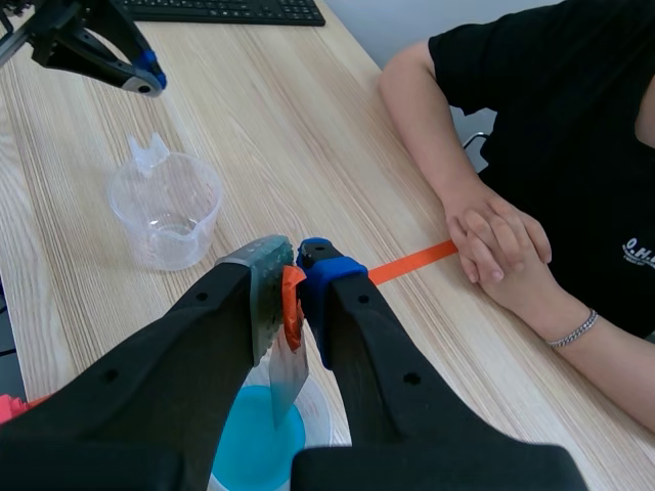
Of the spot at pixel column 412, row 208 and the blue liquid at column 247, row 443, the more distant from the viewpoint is the spot at pixel column 412, row 208.
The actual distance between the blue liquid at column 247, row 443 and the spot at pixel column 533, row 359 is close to 0.342 meters.
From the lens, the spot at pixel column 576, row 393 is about 0.463 meters away.
